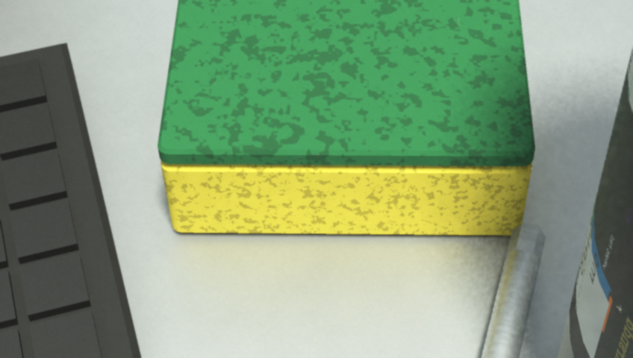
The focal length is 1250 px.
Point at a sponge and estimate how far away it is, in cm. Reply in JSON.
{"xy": [347, 117], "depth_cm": 33.4}
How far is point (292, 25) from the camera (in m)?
0.357
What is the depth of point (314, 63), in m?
0.347
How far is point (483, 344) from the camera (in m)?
0.332
